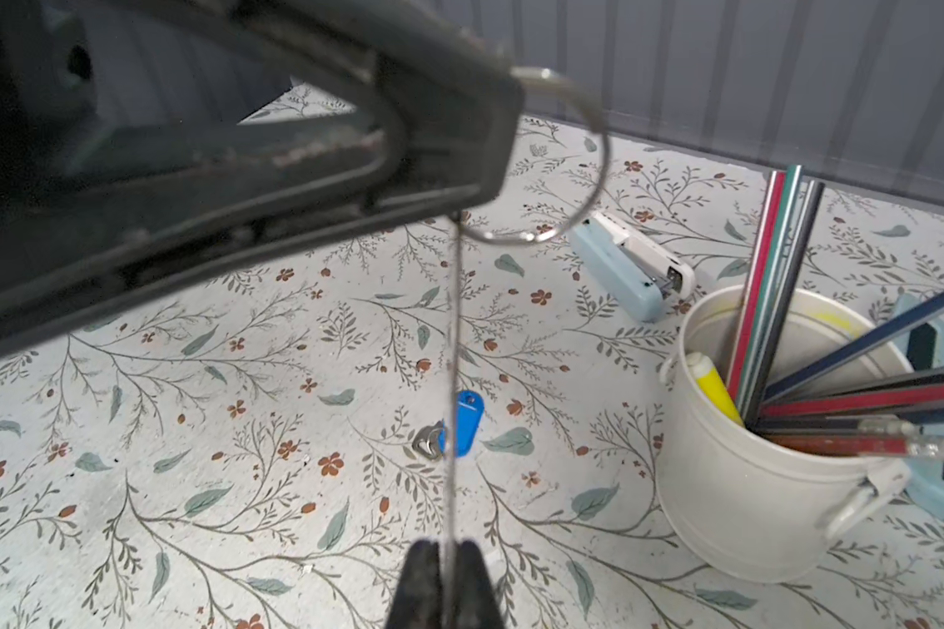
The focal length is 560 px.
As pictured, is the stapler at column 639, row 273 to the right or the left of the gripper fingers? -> right
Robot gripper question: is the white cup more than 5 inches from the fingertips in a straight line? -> Yes.
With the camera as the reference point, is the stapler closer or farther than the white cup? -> farther
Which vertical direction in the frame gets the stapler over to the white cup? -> down
